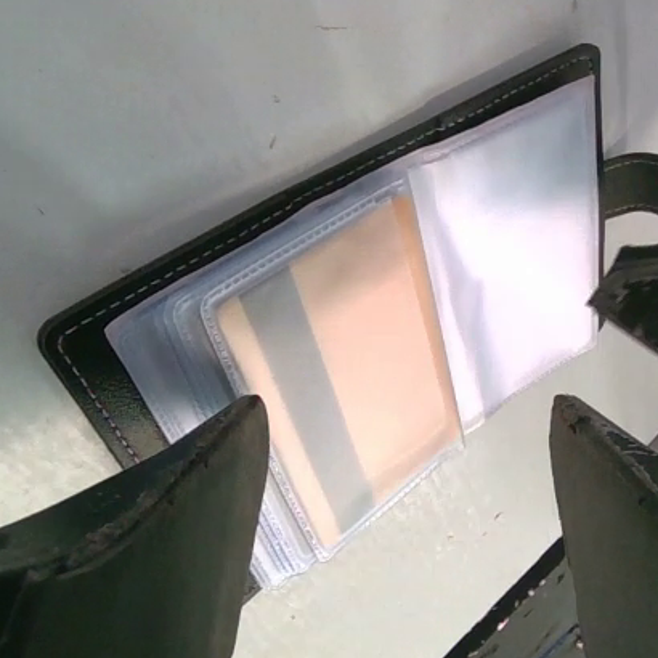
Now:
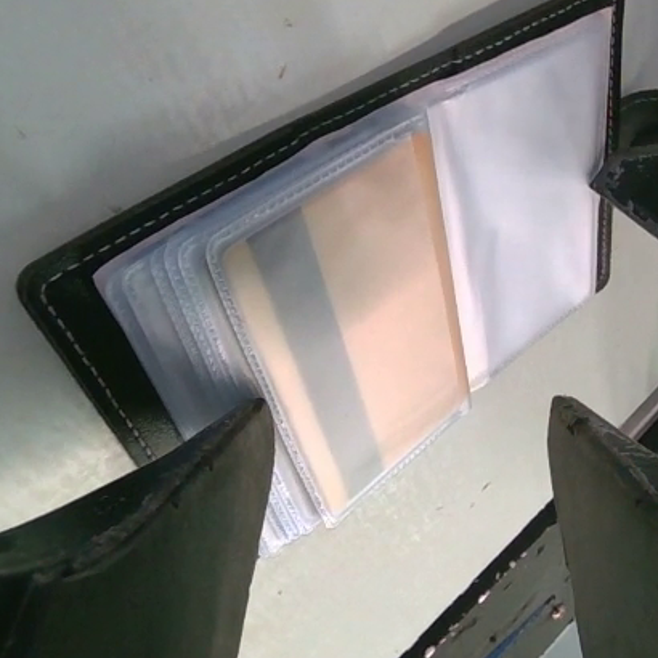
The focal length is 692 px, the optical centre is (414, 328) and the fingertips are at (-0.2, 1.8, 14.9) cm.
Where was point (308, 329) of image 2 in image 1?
[298, 378]
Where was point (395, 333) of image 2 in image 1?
[383, 378]
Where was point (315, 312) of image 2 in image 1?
[304, 361]
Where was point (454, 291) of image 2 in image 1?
[442, 338]
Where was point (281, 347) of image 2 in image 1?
[272, 394]
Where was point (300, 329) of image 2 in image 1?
[290, 378]
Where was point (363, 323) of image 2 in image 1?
[351, 370]
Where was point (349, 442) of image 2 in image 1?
[340, 480]
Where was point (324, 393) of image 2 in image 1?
[315, 436]
